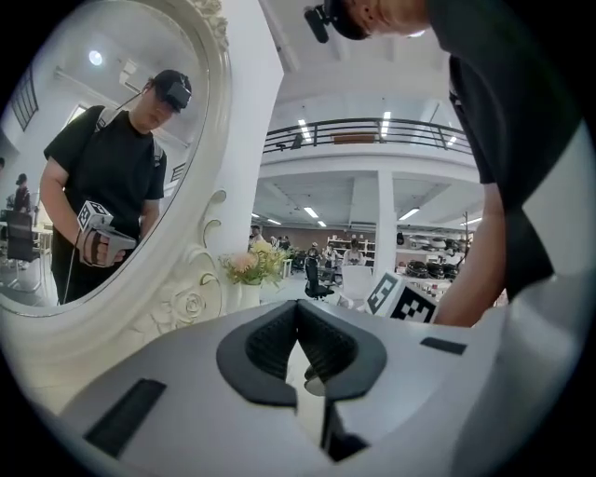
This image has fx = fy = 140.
For this image, determine the depth of the point at (179, 265). Answer in a sentence.
The range from the camera to the point at (179, 265) is 0.6 feet.
I want to know how far the point at (392, 262) is from the camera. Answer in a sentence.
The point at (392, 262) is at a depth of 5.8 feet.
Measure the point at (358, 124) to the point at (392, 262), straight line. Reply in plain English.
Straight-line distance, the point at (358, 124) to the point at (392, 262): 9.9 feet.
Depth reading at the point at (241, 121)? Answer in a sentence.
In this image, the depth of the point at (241, 121) is roughly 1.0 feet.
Tell me which of the point at (228, 332) and the point at (358, 124) sits nearer to the lens. Answer in a sentence.
Measured from the camera, the closer of the point at (228, 332) and the point at (358, 124) is the point at (228, 332).
Could you check if the point at (298, 158) is closer to the camera than 6 feet?
No
Quick one: depth of the point at (332, 107)? Answer in a sentence.
Seen from the camera, the point at (332, 107) lies at a depth of 9.4 feet.
